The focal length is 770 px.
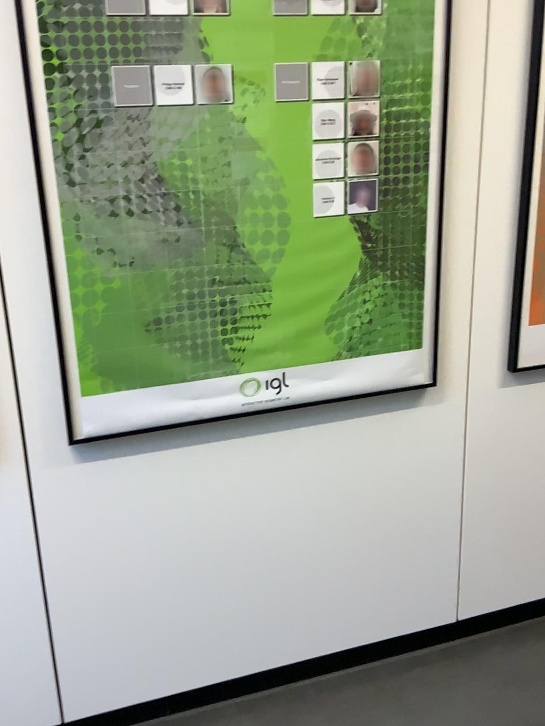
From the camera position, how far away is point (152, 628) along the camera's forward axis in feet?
6.51

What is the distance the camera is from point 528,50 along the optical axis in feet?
5.80

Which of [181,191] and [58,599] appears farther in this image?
[58,599]

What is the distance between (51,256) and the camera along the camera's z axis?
1588mm

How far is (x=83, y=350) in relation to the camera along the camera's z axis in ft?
5.46

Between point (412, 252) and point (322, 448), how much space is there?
0.54 meters

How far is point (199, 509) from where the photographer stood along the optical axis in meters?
1.91

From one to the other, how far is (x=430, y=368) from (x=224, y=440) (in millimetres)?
559

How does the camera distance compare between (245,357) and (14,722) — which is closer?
(245,357)

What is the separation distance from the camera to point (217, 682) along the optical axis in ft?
6.93

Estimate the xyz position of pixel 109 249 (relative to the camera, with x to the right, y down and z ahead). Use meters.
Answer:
(-0.34, -0.24, 1.61)

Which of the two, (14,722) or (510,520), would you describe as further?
(510,520)

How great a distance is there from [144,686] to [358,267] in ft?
3.97

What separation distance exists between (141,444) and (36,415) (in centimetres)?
25

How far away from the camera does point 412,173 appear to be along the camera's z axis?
1760 mm

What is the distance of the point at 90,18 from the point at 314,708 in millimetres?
1772

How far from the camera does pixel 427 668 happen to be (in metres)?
2.21

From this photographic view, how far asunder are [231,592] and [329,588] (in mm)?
278

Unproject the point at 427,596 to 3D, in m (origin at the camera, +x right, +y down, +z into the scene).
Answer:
(0.44, 0.67, 2.24)

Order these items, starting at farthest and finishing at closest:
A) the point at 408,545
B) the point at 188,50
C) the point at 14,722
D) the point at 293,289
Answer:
the point at 408,545
the point at 14,722
the point at 293,289
the point at 188,50

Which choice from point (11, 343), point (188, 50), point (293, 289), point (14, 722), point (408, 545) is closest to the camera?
point (188, 50)

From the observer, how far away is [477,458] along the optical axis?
6.98 ft

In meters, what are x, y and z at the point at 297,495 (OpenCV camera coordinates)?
(0.06, 0.34, 1.99)
